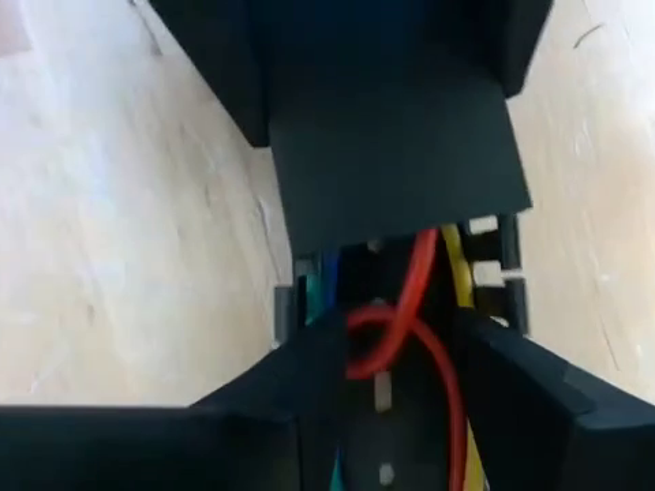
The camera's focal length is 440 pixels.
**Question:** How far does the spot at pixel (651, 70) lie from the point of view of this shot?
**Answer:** 0.134 metres

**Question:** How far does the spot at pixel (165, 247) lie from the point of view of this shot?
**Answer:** 0.125 metres

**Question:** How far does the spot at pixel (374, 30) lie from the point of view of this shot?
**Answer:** 0.087 metres

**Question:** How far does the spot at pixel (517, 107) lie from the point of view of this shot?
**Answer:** 0.128 metres

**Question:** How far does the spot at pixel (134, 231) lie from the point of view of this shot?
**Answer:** 0.126 metres

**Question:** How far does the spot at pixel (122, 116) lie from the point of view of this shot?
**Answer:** 0.130 metres

